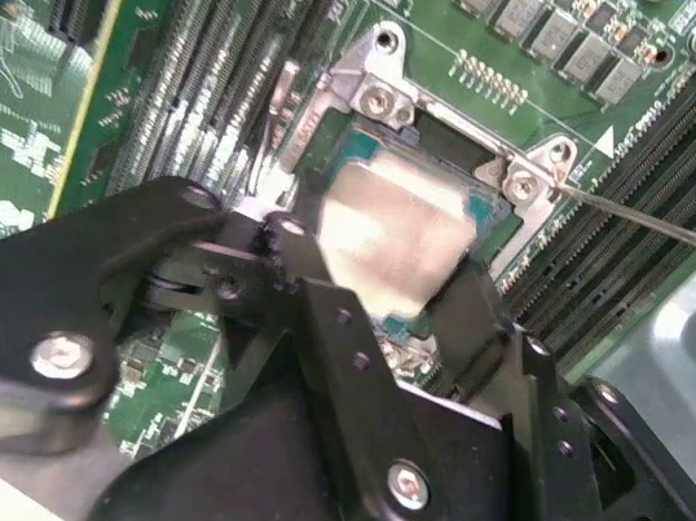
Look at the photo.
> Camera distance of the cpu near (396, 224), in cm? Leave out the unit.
14.0
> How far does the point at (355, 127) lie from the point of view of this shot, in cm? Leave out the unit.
13.6
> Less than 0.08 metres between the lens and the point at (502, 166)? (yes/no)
no
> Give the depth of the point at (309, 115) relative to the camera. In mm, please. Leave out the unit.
137
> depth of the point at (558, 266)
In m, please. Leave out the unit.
0.158
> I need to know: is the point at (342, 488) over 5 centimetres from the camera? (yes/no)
yes
